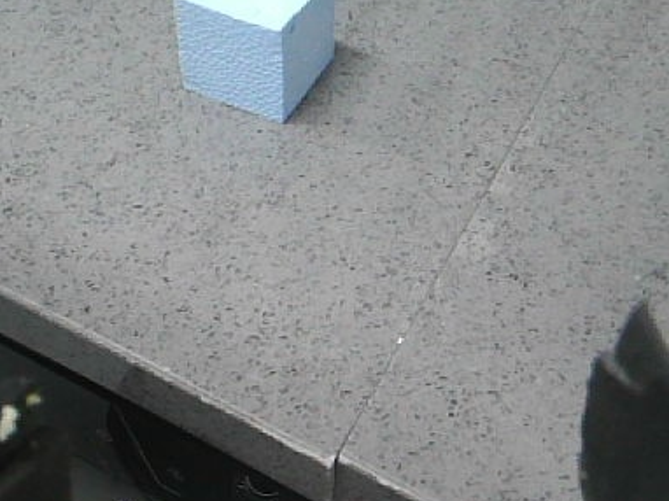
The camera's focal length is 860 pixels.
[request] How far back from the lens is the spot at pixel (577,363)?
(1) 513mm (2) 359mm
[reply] (2)
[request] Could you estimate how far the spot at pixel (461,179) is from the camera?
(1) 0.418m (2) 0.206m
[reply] (1)
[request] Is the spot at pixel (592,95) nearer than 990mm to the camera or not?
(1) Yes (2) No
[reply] (1)
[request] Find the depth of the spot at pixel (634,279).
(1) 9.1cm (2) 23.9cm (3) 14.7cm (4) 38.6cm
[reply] (4)
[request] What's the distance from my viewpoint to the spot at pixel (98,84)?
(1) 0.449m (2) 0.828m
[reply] (1)
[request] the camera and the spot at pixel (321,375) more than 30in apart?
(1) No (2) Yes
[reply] (1)
